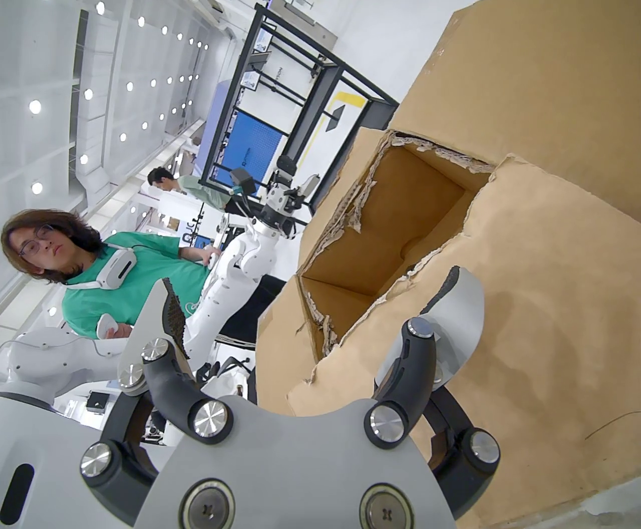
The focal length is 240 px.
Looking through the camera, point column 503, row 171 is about 13.2 centimetres away.
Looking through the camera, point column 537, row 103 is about 11.7 centimetres away.
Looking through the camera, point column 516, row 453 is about 9.6 centimetres away.
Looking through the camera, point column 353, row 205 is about 30.4 centimetres away.
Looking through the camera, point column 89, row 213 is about 447.2 centimetres away.
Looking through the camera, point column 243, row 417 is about 6.1 centimetres away.
